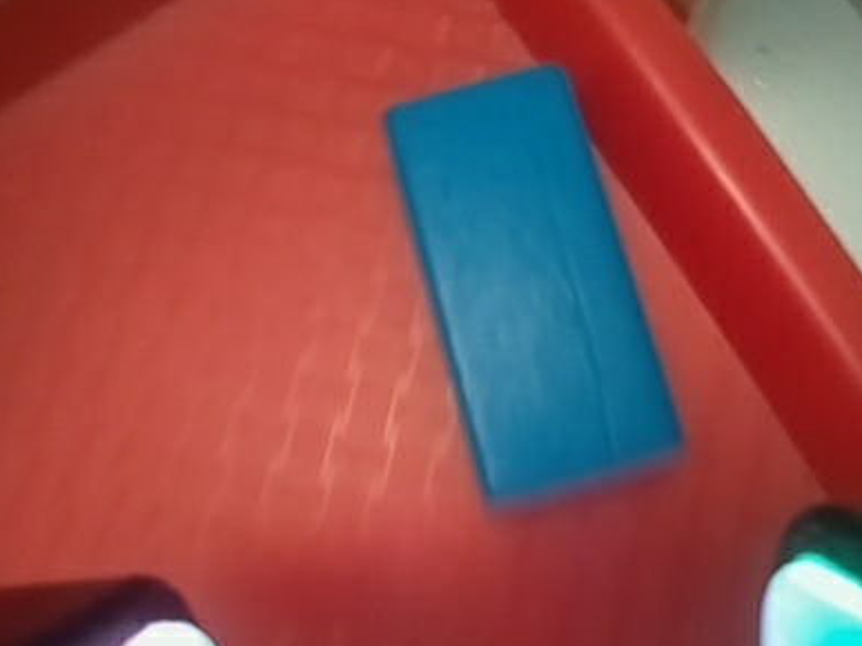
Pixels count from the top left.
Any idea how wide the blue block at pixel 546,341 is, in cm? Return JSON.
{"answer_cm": 3.0}
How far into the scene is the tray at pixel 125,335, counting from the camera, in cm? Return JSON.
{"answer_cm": 12.6}
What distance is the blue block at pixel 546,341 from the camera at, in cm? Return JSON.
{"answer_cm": 11.2}
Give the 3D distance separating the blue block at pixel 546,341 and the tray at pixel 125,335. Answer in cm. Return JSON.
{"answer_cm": 7.3}
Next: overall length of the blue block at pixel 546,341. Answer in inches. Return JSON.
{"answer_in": 2.6}
